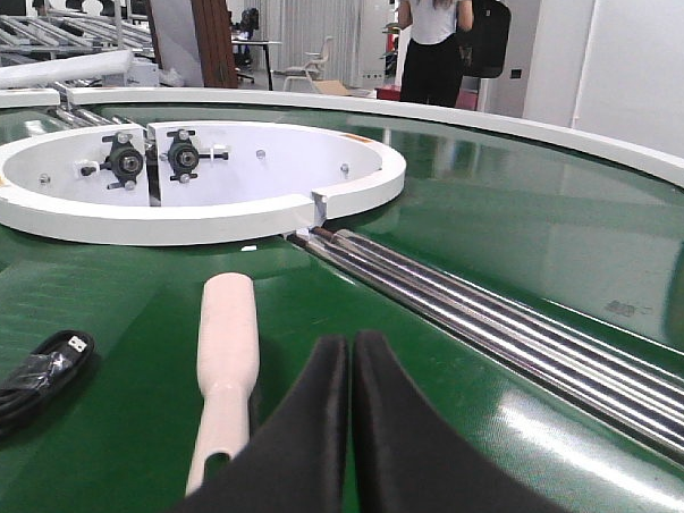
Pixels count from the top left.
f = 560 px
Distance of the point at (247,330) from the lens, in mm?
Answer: 370 mm
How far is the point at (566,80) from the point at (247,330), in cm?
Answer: 345.7 cm
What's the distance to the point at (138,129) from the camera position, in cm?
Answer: 104.1 cm
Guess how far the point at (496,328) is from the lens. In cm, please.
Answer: 49.7 cm
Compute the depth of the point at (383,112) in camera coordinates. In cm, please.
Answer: 158.9 cm
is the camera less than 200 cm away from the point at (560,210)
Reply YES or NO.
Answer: YES
